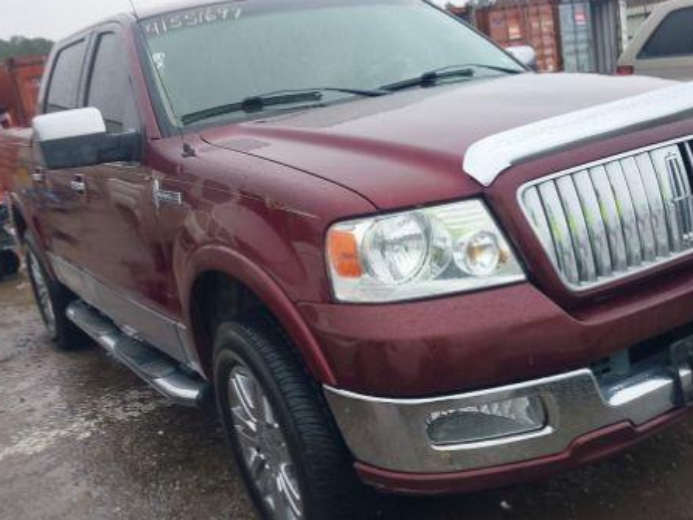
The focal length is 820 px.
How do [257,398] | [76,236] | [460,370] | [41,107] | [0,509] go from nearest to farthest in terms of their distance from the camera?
[460,370] < [257,398] < [0,509] < [76,236] < [41,107]

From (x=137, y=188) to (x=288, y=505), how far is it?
4.58ft

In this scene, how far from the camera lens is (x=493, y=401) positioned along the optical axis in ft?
6.76

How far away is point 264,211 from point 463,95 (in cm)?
100

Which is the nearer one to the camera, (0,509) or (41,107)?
(0,509)

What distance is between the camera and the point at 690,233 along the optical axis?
2.34m

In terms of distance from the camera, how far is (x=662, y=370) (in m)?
2.25

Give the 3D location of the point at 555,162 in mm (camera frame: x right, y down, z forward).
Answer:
(557, -261, 2166)

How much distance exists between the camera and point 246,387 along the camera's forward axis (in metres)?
2.74

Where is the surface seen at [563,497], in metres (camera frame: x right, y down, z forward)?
(0.79, 0.86, 2.93)

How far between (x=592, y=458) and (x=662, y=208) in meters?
0.73

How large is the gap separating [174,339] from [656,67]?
609cm

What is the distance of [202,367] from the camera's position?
3161 millimetres

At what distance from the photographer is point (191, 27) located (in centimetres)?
351

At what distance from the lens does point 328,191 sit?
222cm

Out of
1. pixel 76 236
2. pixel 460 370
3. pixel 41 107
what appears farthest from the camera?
pixel 41 107

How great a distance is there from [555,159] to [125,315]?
8.03 ft

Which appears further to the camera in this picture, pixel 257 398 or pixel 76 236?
pixel 76 236

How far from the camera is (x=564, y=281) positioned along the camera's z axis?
212 cm

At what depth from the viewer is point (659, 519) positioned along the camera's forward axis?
8.90 feet

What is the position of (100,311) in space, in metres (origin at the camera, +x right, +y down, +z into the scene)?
(-1.33, 0.28, 4.56)

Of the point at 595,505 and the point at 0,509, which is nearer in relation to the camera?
the point at 595,505

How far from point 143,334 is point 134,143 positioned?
3.17 feet
